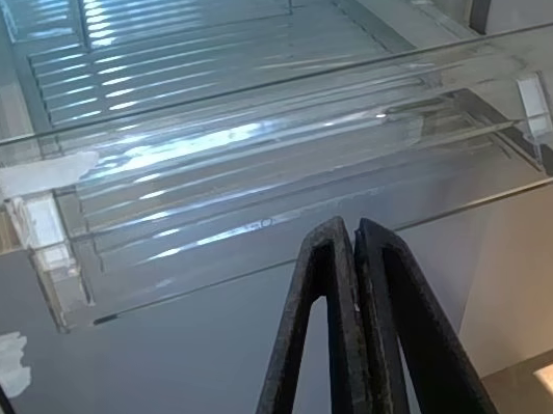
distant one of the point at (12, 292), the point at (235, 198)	the point at (12, 292)
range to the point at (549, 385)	137.6 centimeters
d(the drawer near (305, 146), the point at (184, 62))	31.2 centimeters
